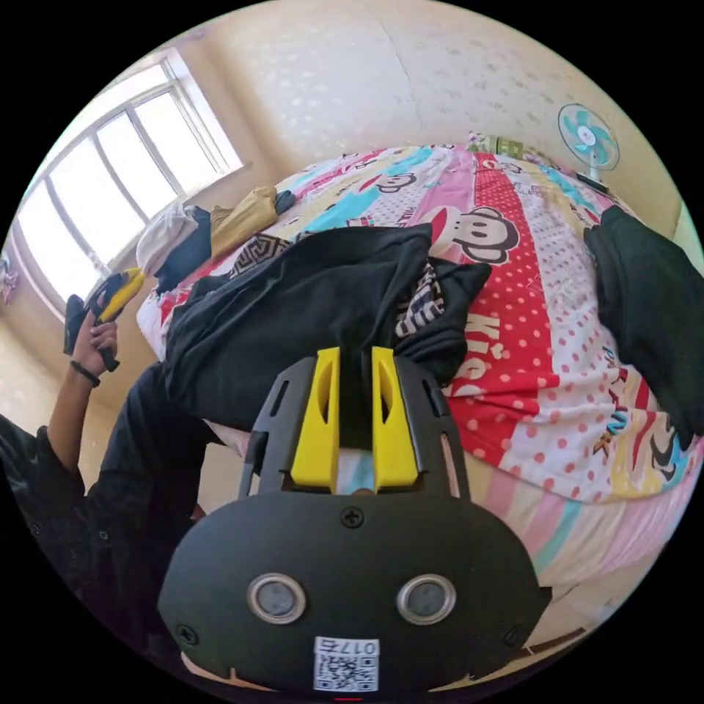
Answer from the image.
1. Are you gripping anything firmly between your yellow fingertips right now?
No, the fingers are open.
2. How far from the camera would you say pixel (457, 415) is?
about 12.6 cm
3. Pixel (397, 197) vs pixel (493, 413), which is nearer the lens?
pixel (493, 413)
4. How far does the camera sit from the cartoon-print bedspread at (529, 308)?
about 15.7 cm
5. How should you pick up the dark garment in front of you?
Pinch an edge and lift gently.
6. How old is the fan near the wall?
I can't tell from the photo.
